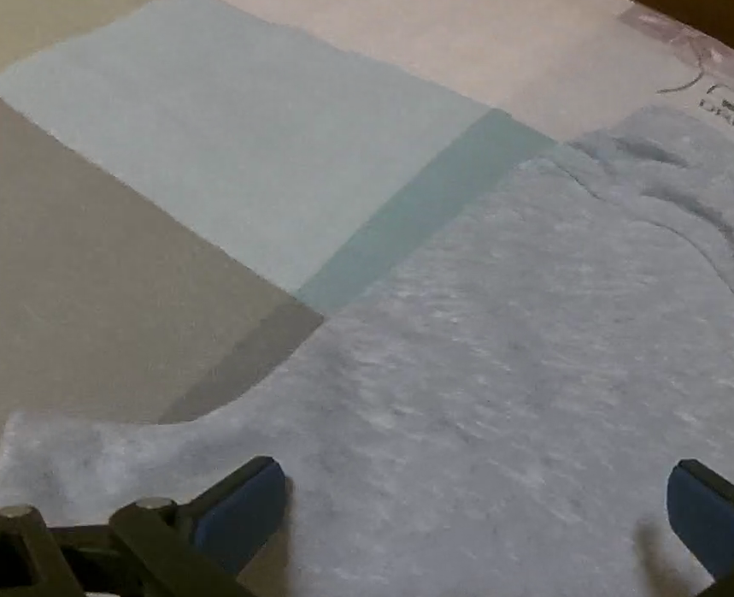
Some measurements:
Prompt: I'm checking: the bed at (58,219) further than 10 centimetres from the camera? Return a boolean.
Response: True

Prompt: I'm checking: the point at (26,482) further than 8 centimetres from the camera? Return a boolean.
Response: True

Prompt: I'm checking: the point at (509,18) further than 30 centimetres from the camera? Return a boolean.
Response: True

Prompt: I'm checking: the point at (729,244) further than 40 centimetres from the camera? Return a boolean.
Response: False

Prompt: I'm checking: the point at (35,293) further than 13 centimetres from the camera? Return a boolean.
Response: True

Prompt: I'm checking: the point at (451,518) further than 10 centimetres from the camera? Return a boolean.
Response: True

